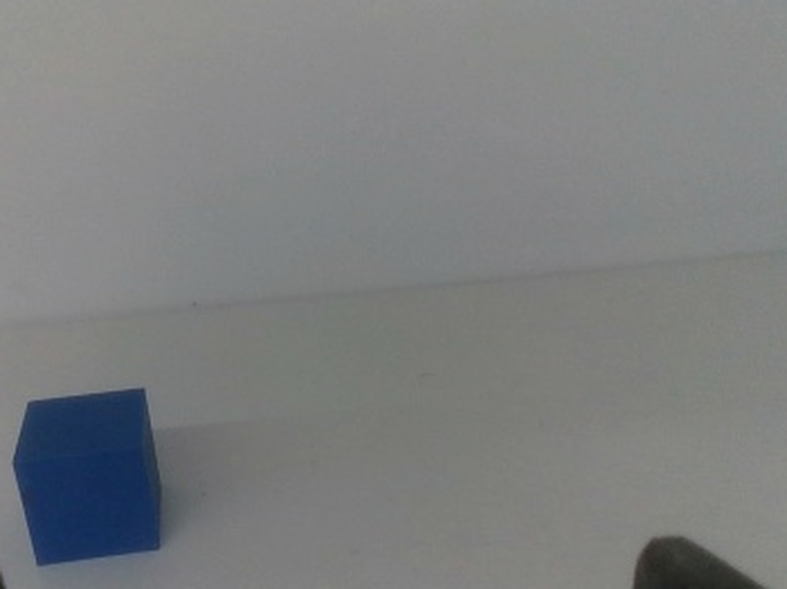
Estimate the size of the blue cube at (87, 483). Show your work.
True span ≈ 6.7 cm
Edge pixels: (76, 397), (97, 555)
Span in the image = √((97 - 76)² + (555 - 397)²) = 159 px
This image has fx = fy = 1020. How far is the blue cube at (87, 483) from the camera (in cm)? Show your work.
Distance from the camera = focal length · true span / span in the image = 1020 · 6.7 / 159 = 43.0 cm
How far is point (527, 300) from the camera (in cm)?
61.9
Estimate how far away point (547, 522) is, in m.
0.418
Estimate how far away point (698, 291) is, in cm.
61.0
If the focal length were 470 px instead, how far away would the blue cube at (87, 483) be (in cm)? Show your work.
Distance from the camera = focal length · true span / span in the image = 470 · 6.7 / 159 = 19.8 cm
